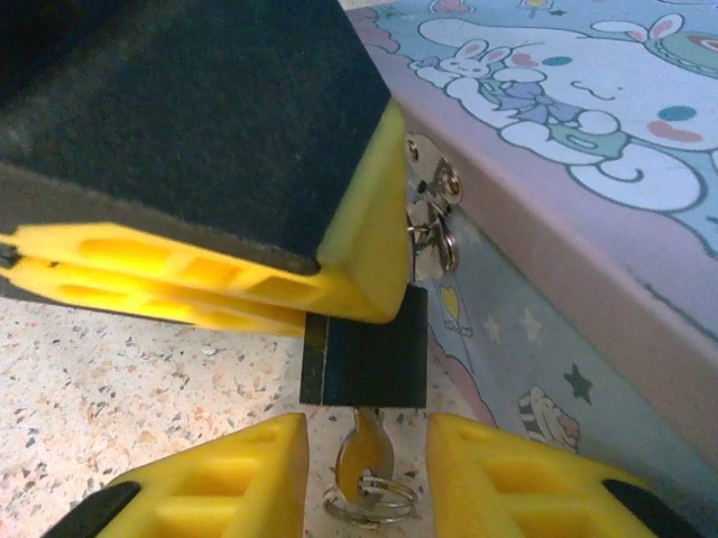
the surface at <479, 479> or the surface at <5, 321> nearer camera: surface at <479, 479>
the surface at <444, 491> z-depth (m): 0.074
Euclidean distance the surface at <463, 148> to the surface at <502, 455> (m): 0.055
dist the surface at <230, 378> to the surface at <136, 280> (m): 0.082
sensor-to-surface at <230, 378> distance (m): 0.135
